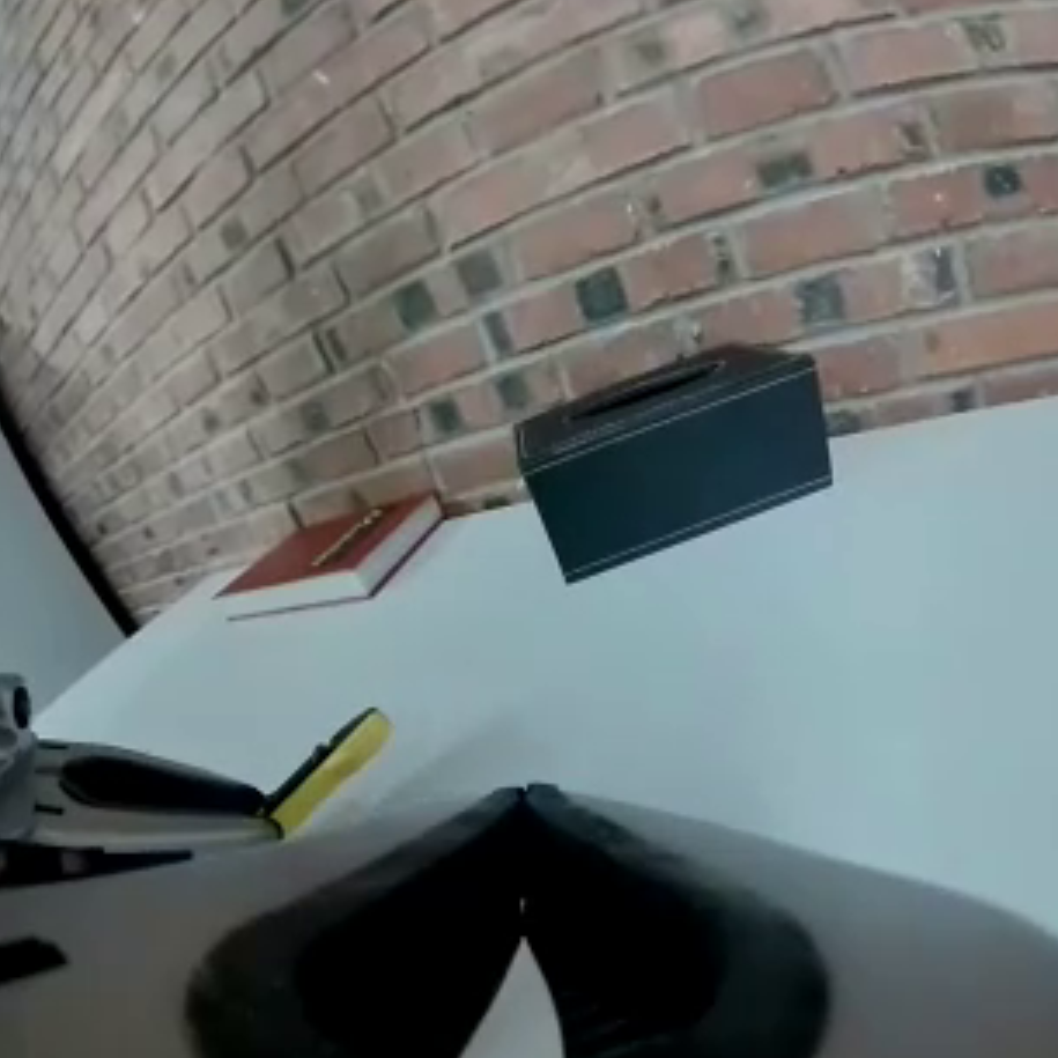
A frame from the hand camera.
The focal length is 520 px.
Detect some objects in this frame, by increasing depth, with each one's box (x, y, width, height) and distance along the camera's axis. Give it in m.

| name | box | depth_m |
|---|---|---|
| black tissue box | [517, 347, 316, 236] | 0.325 |
| red book | [215, 496, 226, 121] | 0.483 |

